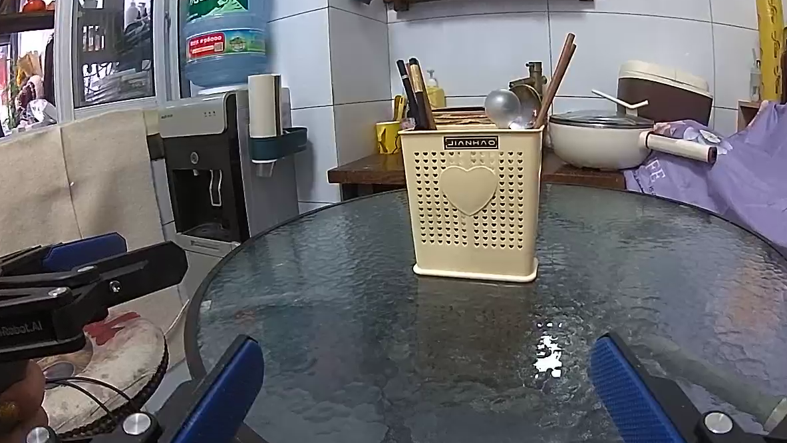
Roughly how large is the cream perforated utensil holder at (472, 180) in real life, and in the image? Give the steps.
Real size: about 16.1 cm
Opposite edges: (466, 277), (471, 125)
Size in pixels = sqrt((471 - 466)^2 + (277 - 125)^2) = 152 px
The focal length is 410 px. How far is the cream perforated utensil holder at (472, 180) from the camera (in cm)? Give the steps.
Depth = focal length * real size / size in pixels = 410 * 16.1 / 152 = 43.4 cm
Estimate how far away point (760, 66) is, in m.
0.96
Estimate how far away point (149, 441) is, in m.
0.06
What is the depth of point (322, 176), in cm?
124.0
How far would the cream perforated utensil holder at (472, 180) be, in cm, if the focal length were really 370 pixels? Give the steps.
Depth = focal length * real size / size in pixels = 370 * 16.1 / 152 = 39.2 cm
